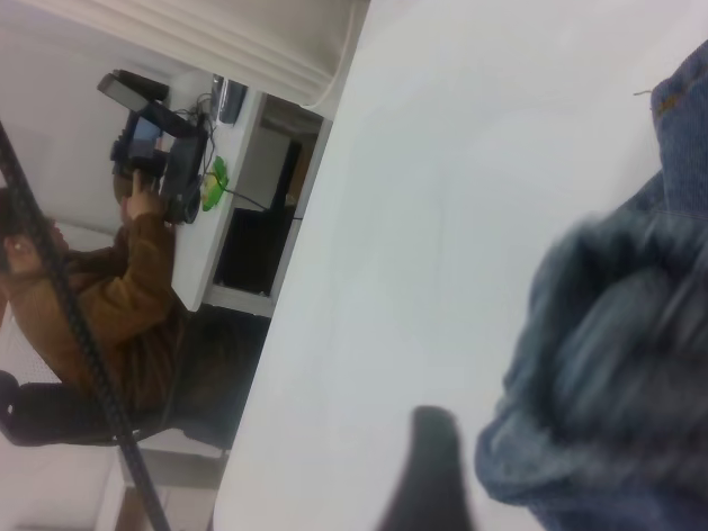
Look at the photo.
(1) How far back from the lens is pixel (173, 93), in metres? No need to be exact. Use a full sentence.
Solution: In camera coordinates, pixel (173, 93) has a depth of 2.7 m.
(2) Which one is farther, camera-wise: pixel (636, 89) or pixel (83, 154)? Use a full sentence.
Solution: Comparing how far pixel (636, 89) and pixel (83, 154) are from the camera, the farther is pixel (83, 154).
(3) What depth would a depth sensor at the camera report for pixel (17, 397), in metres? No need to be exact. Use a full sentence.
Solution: The estimated depth of pixel (17, 397) from the camera is 2.1 m.
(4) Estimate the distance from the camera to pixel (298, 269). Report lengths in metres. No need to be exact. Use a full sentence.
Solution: The distance between the camera and pixel (298, 269) comes out to 0.7 m.
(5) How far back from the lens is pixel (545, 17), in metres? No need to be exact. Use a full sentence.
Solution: From the viewpoint of this photo, pixel (545, 17) is 0.4 m away.
